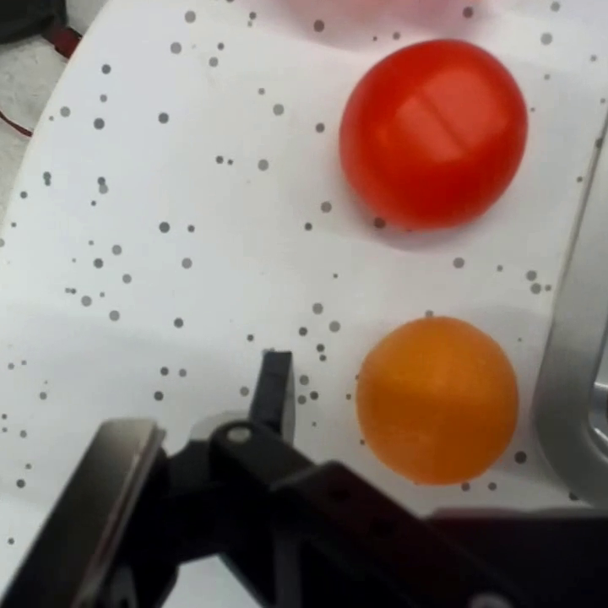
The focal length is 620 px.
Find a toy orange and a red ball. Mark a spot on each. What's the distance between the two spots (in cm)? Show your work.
Toy orange: at (436, 395), depth ≈ 14.4 cm
Red ball: at (436, 112), depth ≈ 14.4 cm
Gap in the image plane ≈ 6.6 cm
Depth gap = 14.4 - 14.4 = 0.0 cm
Total distance = √(gap in the image plane² + depth gap²) = √(6.6² + 0.0²) = 6.6 cm
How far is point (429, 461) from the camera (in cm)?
14.6
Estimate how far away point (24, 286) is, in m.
0.194
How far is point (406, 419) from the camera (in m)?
0.145
